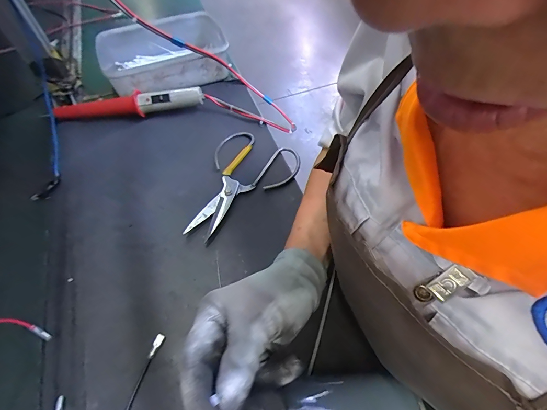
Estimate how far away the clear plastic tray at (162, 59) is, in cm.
58.8
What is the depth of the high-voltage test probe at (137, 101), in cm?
52.4
